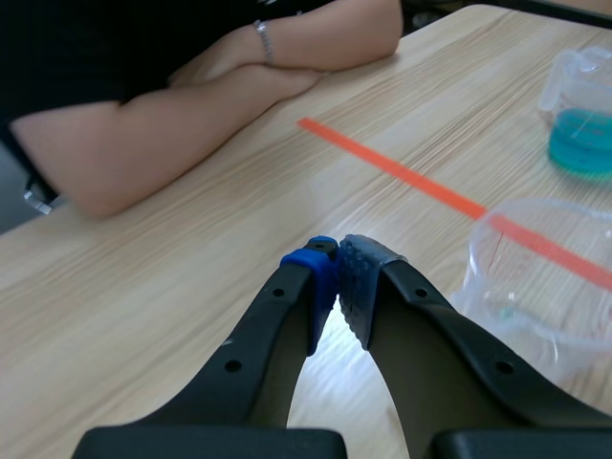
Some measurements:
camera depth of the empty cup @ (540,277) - 295mm
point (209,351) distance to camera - 265mm
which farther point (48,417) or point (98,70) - Point (98,70)
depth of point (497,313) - 275mm
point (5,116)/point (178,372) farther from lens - Point (5,116)
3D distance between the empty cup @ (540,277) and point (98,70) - 399mm
